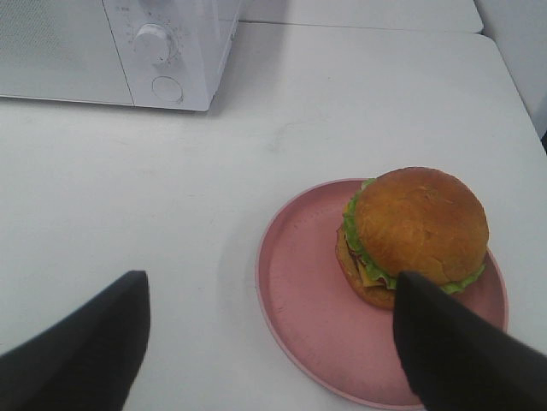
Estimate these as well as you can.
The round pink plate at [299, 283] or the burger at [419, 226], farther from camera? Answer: round pink plate
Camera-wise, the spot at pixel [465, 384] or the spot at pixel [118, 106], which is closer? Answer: spot at pixel [465, 384]
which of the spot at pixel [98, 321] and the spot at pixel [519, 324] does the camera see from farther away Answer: spot at pixel [519, 324]
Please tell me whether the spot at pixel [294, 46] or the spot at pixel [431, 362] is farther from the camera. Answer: spot at pixel [294, 46]
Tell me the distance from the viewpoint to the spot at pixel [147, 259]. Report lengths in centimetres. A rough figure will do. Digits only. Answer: 41
